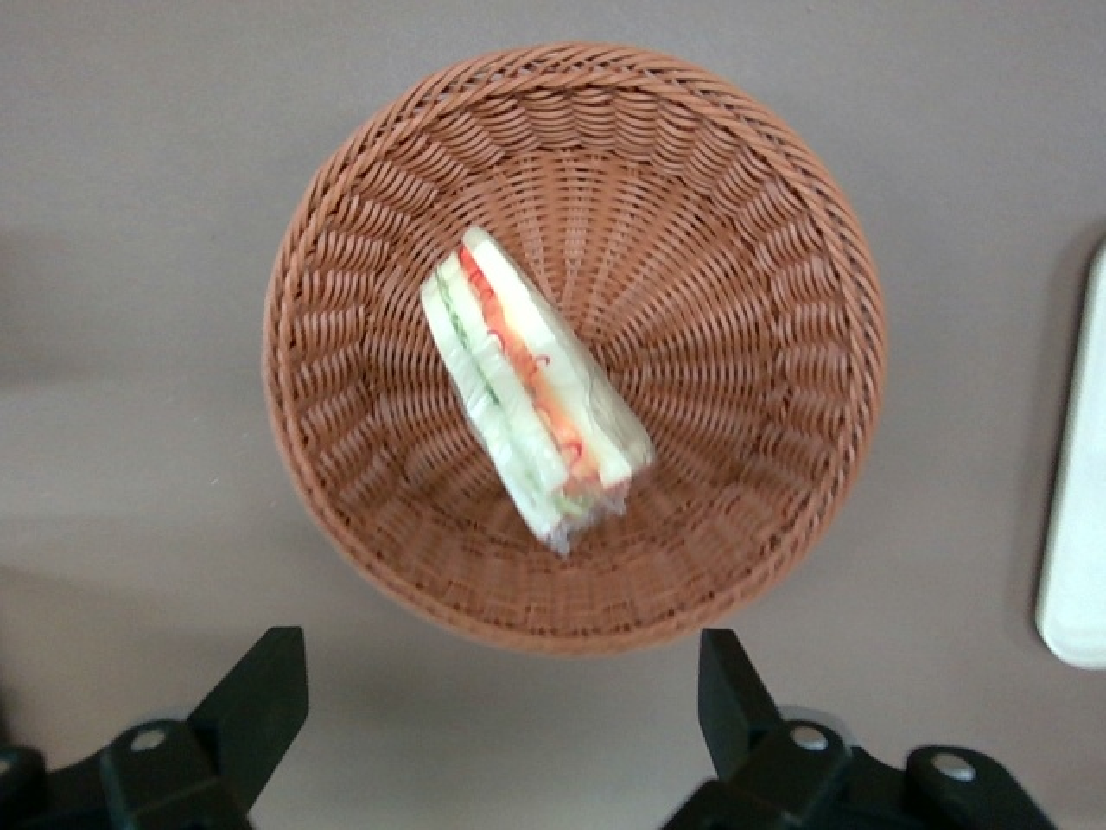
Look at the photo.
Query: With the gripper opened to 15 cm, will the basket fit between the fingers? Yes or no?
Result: No.
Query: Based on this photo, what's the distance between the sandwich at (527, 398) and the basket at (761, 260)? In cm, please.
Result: 15.1
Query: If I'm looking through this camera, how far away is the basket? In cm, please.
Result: 33.9
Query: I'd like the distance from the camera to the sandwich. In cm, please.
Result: 27.5
